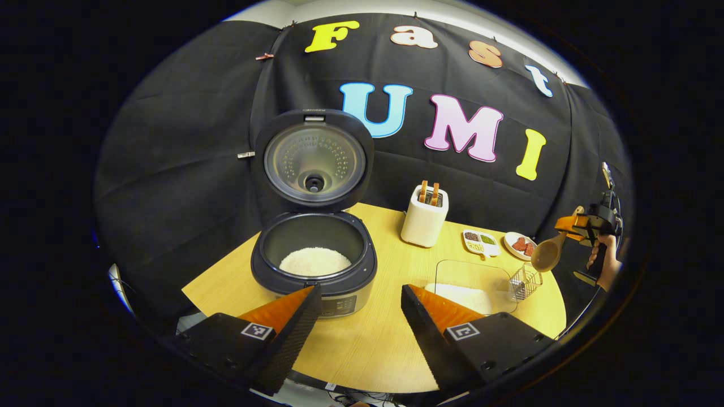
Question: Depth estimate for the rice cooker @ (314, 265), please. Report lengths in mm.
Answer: 362 millimetres

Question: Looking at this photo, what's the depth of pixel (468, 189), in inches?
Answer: 27.6 inches

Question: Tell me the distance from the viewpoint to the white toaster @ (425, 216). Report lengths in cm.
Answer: 50.0 centimetres

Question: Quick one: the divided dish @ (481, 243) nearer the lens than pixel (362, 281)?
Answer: no

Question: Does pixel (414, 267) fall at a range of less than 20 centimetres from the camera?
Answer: no

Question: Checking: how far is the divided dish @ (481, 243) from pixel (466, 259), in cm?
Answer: 12.5 centimetres

